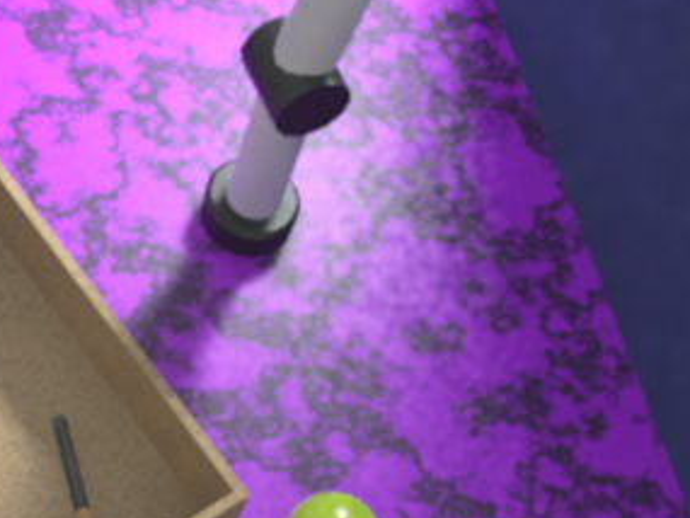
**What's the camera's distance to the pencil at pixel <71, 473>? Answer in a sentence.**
The pencil at pixel <71, 473> has a depth from the camera of 103 cm.

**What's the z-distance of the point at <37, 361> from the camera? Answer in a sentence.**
The distance between the camera and the point at <37, 361> comes out to 107 cm.

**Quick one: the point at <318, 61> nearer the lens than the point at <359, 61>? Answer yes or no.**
yes

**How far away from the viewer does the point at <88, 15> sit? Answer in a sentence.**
In camera coordinates, the point at <88, 15> has a depth of 125 cm.

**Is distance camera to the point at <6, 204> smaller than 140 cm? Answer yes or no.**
yes

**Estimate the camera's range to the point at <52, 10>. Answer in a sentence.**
Seen from the camera, the point at <52, 10> lies at a depth of 125 cm.

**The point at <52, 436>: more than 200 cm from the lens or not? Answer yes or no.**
no

